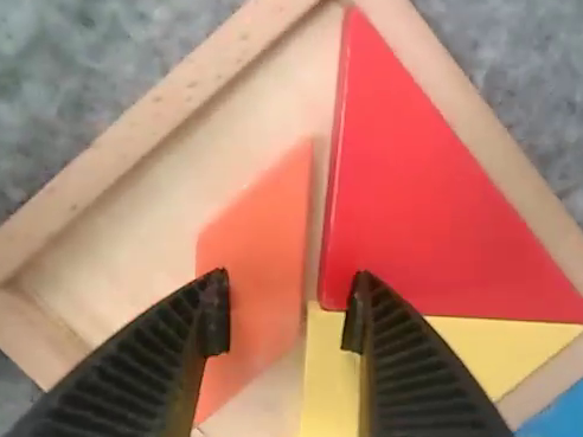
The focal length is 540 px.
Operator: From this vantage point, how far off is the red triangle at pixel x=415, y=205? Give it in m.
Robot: 0.129 metres or so.
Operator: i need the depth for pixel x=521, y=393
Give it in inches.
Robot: Estimated at 5.5 inches.
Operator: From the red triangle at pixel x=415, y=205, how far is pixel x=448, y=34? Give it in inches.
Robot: Roughly 1.6 inches.
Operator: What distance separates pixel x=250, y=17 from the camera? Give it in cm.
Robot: Somewhere near 11.7 centimetres.
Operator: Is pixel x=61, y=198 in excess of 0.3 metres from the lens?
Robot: no
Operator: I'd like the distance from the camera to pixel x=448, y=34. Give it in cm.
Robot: Somewhere near 12.8 centimetres.
